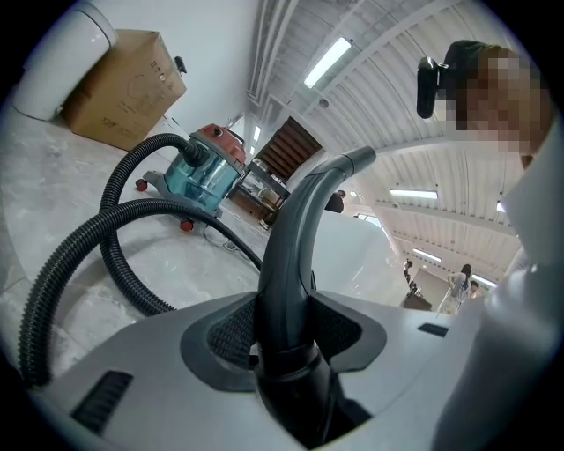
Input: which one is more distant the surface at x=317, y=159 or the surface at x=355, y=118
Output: The surface at x=317, y=159.
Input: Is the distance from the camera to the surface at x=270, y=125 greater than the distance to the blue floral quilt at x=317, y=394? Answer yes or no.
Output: Not in frame.
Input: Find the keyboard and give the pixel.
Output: No keyboard in this image.
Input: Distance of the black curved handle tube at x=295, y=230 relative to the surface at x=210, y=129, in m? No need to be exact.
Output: About 0.59m.
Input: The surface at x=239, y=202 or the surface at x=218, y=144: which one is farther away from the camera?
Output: The surface at x=239, y=202.
